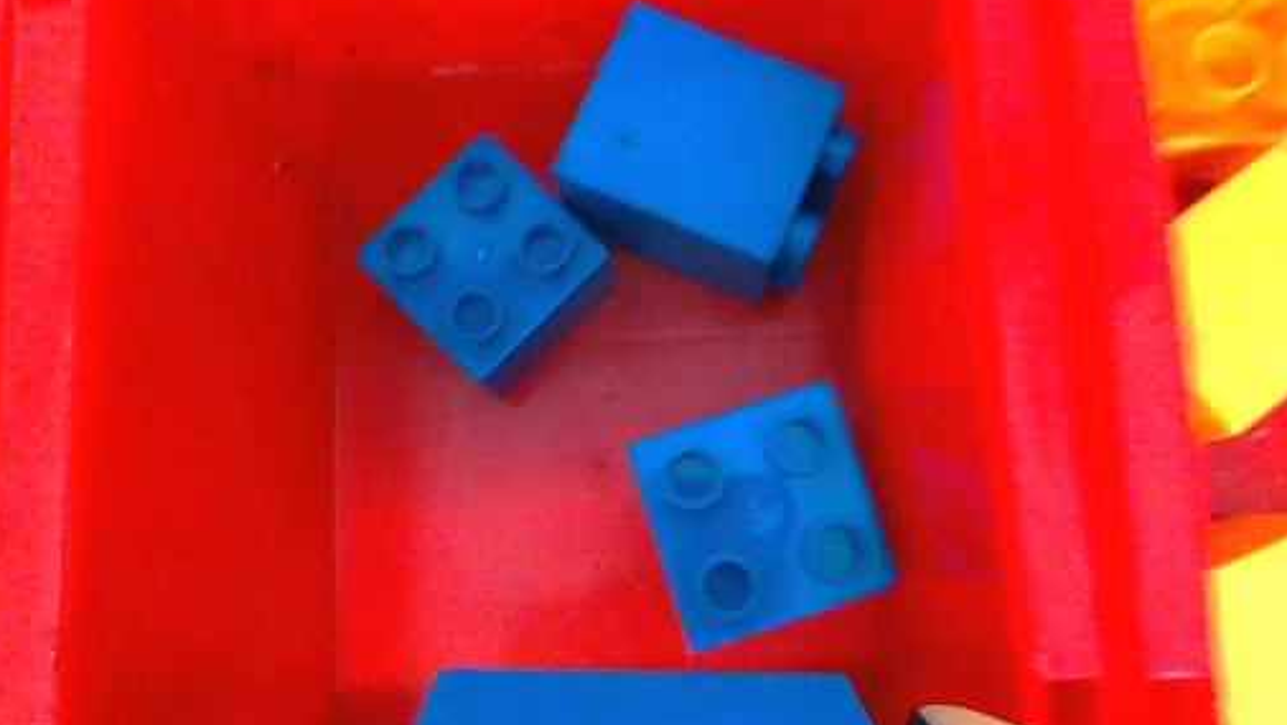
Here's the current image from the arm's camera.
narrower than 1 cm, the blue brick at (764, 520)? True or false?
Answer:
false
What gripper opening do I need for the blue lego at (487, 260)? Use cm.
Answer:
3.3 cm
In terms of depth, which comes first from the camera: the blue brick at (764, 520) or the blue lego at (487, 260)?
Answer:
the blue brick
